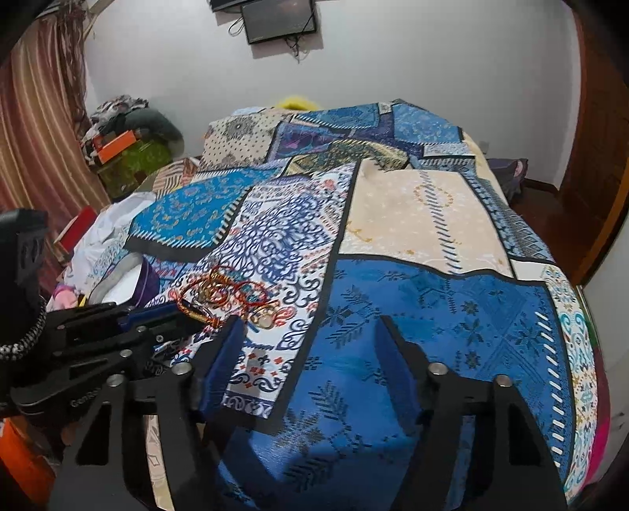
Q1. the depth at the spot at (333, 78), in mm?
A1. 1110 millimeters.

Q2. the depth at the spot at (491, 177), in mm?
A2. 427 millimeters.

Q3. the depth at the spot at (341, 115), in mm?
A3. 691 millimeters.

Q4. the depth at the spot at (362, 237), in mm?
A4. 215 millimeters.

Q5. the depth at the spot at (409, 354), in mm?
A5. 81 millimeters.

Q6. the depth at the spot at (123, 318), in mm?
A6. 138 millimeters.

Q7. Report the depth value at the spot at (235, 129). (in mm)
A7. 603 millimeters.

